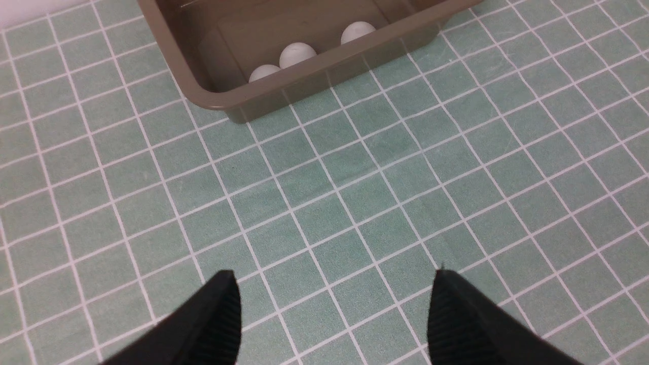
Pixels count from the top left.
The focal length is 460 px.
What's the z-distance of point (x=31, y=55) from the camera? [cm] The distance between the lens and point (x=31, y=55) is 48.0 centimeters.
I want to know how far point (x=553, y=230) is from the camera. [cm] The camera's distance to point (x=553, y=230) comes out to 43.2 centimeters.
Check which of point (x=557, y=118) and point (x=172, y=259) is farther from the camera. Of point (x=557, y=118) and point (x=172, y=259), the camera is farther from point (x=557, y=118).
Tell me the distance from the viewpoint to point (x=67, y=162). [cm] Point (x=67, y=162) sits 43.5 centimeters from the camera.
